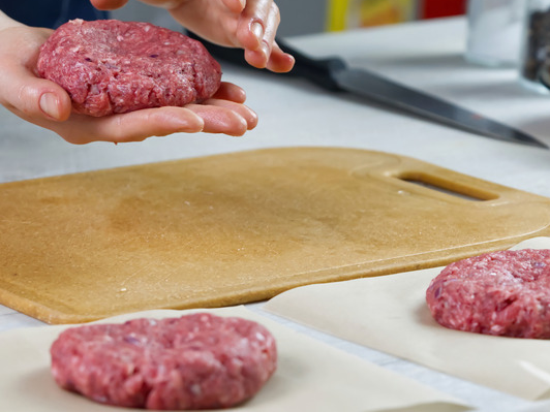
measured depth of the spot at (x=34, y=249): 794 millimeters
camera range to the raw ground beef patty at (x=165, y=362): 640 millimeters
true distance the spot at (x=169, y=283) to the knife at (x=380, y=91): 404 millimeters
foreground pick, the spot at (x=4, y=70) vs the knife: the spot at (x=4, y=70)
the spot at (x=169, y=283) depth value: 752 millimeters
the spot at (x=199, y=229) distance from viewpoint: 826 millimeters
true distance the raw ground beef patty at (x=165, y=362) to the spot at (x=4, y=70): 260 millimeters
